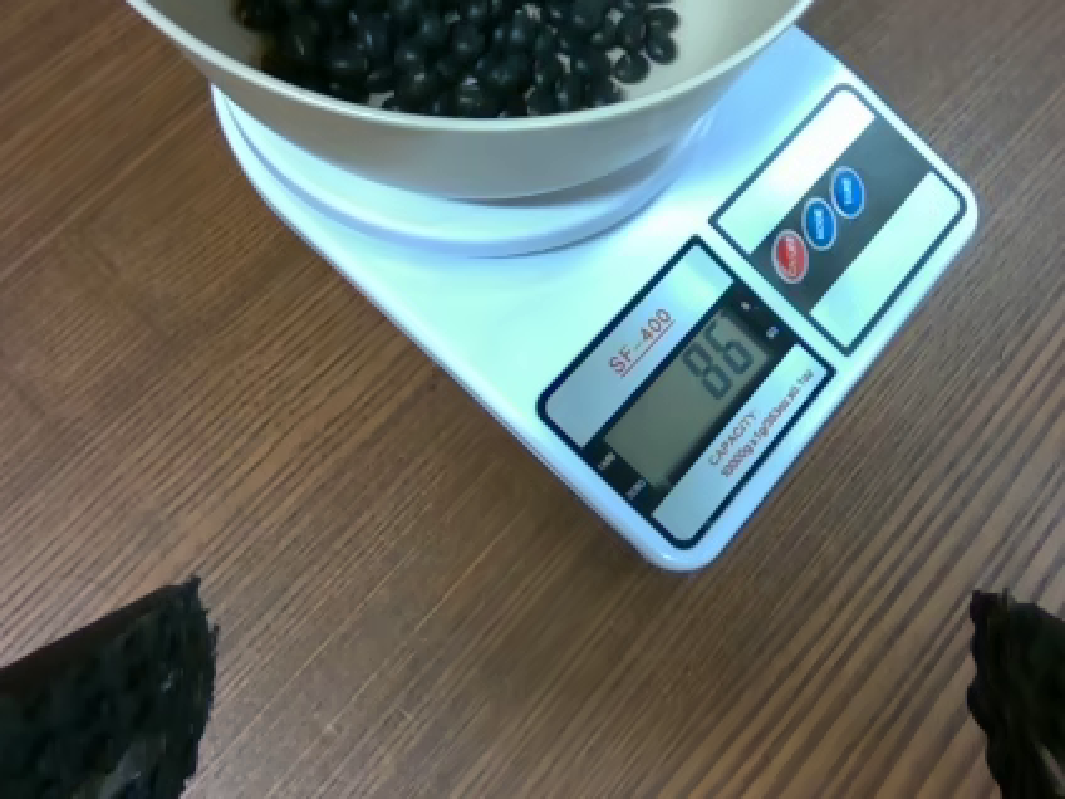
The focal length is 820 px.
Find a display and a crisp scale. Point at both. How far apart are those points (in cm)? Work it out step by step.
Display: pixel (694, 395), depth ≈ 22.1 cm
Crisp scale: pixel (661, 312), depth ≈ 22.3 cm
Gap across the image ≈ 2.4 cm
Depth gap = 22.3 - 22.1 = 0.2 cm
Total distance = sqrt(gap across the image^2 + depth gap^2) = sqrt(2.4^2 + 0.2^2) = 2.4 cm
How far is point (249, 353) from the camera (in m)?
0.228
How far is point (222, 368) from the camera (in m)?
0.227
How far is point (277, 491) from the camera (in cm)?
22.0
